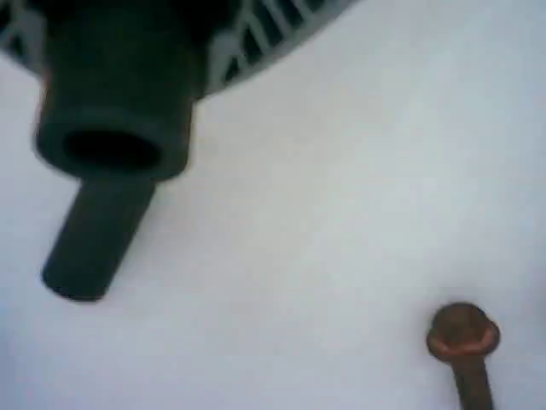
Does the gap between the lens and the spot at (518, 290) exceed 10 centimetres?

Yes.

